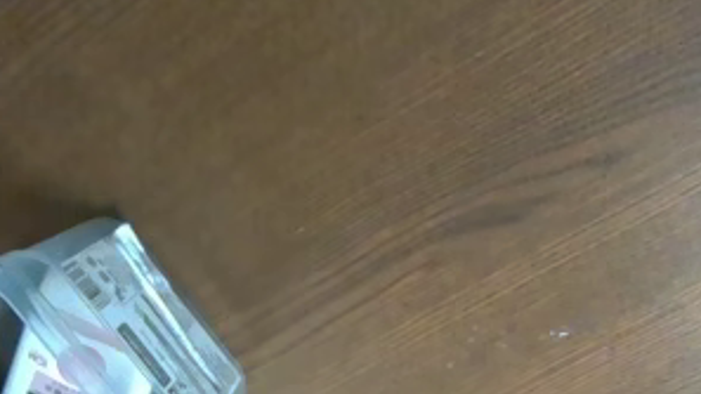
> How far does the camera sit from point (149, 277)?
roughly 36.5 centimetres
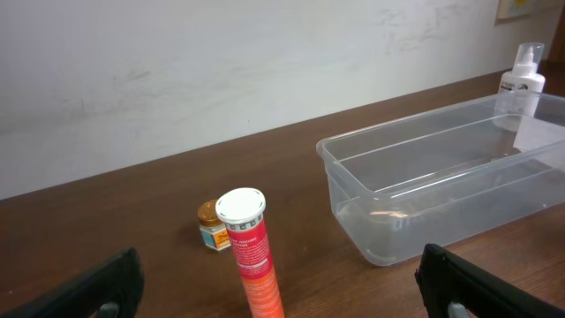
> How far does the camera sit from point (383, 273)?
roughly 28.8 centimetres
